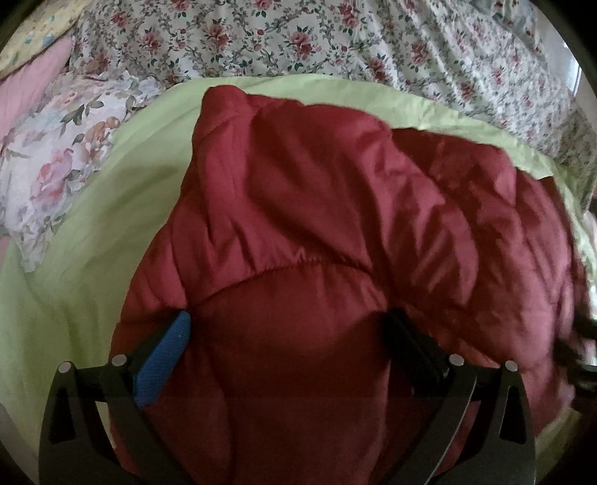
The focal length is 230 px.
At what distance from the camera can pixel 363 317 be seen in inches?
3.68

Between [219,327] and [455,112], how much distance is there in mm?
549

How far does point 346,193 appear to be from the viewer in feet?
0.36

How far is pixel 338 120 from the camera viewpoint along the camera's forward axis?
129 mm

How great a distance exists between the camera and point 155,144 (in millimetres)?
276

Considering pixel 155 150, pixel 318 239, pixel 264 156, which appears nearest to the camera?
pixel 318 239

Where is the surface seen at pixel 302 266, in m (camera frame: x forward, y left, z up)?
(0.102, -0.007, -0.010)

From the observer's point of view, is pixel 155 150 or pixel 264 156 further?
pixel 155 150

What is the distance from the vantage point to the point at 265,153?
0.13m

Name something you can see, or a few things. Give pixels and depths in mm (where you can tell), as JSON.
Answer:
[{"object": "green sheet", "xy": [75, 261]}, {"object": "red padded jacket", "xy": [336, 209], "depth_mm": 108}]

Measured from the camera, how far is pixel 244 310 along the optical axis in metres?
0.09

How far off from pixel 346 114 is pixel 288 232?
9.6 centimetres

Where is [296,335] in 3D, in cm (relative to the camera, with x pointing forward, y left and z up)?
(8.9, -0.3, -3.7)

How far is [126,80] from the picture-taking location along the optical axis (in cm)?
30.1

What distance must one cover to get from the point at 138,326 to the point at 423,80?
53.7 centimetres

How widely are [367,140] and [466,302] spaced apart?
107 millimetres

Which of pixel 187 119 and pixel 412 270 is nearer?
pixel 412 270

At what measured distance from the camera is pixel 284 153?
124 millimetres
